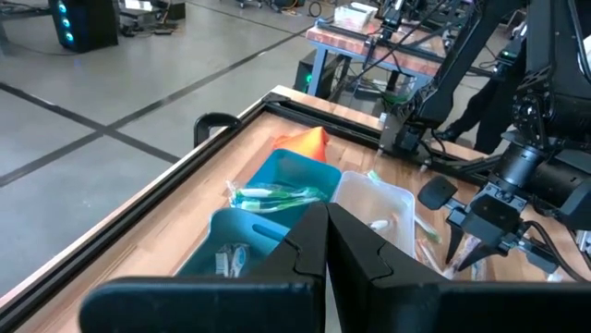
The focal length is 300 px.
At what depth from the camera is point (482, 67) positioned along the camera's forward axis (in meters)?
1.591

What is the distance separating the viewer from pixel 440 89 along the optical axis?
0.596m

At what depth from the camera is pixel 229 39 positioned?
156.00 inches

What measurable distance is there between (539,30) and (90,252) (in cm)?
64.2

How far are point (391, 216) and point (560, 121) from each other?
0.875ft

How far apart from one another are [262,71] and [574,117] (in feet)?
10.407

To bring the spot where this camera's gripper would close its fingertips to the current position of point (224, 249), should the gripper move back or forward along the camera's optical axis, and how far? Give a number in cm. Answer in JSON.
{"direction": "forward", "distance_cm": 29.6}

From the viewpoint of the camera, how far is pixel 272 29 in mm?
4818

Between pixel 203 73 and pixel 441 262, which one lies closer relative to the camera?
pixel 441 262

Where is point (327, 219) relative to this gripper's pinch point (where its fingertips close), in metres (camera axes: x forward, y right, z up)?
(-0.020, -0.001, 0.004)

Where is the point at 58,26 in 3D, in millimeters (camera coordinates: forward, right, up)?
(2700, -2179, 1300)

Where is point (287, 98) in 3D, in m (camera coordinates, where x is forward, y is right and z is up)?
(0.823, -0.026, 0.193)

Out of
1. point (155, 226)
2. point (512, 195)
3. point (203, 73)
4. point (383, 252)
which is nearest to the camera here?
point (383, 252)

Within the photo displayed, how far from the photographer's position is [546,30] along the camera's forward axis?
375 mm

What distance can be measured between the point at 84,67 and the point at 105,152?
133.0 centimetres

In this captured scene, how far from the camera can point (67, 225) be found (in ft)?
4.504

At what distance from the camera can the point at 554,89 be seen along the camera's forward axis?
35.2cm

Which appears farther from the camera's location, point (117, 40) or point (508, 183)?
point (117, 40)

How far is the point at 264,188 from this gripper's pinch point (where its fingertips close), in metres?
0.366

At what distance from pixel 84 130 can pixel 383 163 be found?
6.651 ft

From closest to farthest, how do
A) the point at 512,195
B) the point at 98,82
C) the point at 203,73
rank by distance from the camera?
the point at 512,195 → the point at 98,82 → the point at 203,73

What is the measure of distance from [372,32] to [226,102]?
53.91 inches

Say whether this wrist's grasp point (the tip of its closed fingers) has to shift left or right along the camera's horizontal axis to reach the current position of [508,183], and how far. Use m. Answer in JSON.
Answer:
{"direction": "right", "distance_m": 0.262}

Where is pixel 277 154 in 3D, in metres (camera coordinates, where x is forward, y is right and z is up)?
(0.540, -0.036, 0.025)

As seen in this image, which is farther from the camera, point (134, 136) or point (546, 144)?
point (134, 136)

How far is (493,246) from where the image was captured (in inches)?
15.07

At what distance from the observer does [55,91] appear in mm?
2238
